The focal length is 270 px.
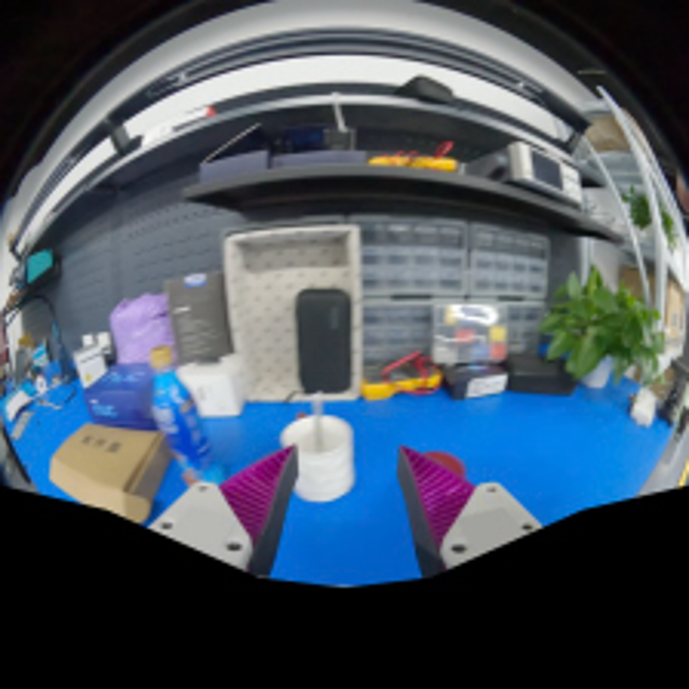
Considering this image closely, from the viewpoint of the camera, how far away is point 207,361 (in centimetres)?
55.6

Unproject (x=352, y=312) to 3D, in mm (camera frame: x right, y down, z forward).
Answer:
(12, -62, 543)

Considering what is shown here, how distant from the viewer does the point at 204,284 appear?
20.78 inches

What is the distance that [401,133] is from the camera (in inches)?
22.44

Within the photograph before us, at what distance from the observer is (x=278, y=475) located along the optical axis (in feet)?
0.360

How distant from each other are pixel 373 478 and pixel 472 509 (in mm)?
326

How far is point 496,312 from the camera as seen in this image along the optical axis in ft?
1.898

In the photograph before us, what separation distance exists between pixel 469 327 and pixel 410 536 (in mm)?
468

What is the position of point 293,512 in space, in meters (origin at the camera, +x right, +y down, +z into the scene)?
(-0.071, 0.230, 0.309)

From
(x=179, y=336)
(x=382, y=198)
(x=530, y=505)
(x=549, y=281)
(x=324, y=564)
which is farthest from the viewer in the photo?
(x=549, y=281)

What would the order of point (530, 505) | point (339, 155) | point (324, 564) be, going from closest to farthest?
point (324, 564)
point (530, 505)
point (339, 155)

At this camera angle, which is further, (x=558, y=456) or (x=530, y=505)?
(x=558, y=456)

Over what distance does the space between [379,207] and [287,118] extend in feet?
1.164

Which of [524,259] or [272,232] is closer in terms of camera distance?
[272,232]

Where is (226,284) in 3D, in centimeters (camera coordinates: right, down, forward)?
(-26.7, -13.0, 54.7)

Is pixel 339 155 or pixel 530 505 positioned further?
pixel 339 155

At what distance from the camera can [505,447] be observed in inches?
15.64

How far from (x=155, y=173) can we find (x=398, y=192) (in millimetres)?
810

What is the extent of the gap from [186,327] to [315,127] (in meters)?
0.587

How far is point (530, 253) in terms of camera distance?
0.560m

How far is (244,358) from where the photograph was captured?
57.8 cm

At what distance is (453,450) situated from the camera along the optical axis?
0.409 meters

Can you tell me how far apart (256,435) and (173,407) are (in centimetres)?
21.9
